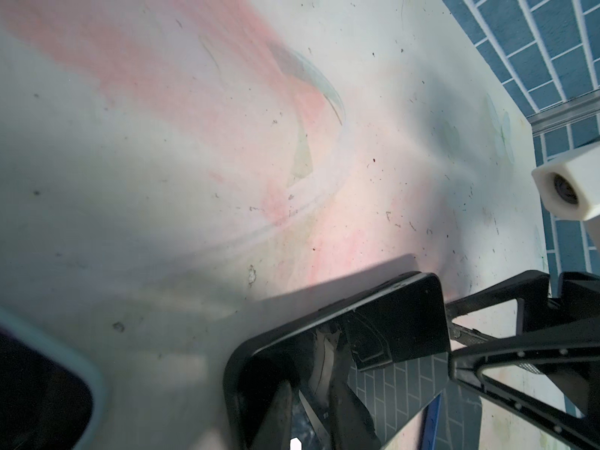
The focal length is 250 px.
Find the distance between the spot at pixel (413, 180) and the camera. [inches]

Depth: 7.8 inches.

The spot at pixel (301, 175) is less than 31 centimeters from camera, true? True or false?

True.

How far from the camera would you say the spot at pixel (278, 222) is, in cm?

I'd estimate 12.0 centimeters.

